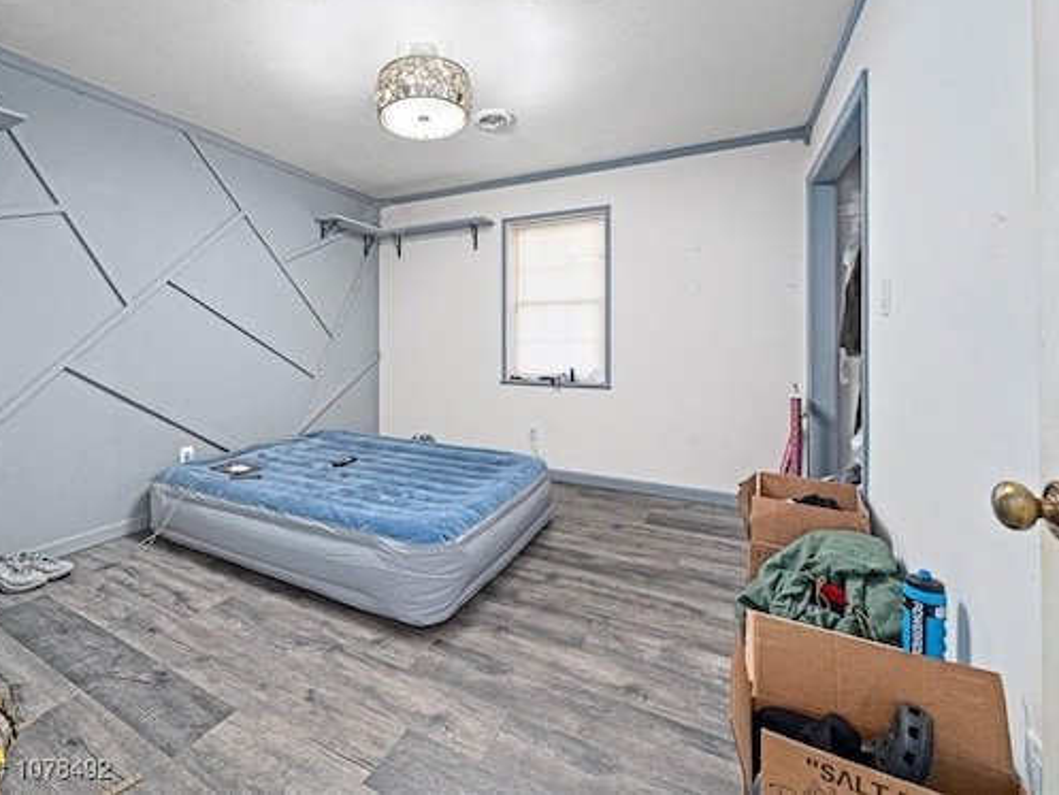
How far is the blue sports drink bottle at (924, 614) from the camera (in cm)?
118.2
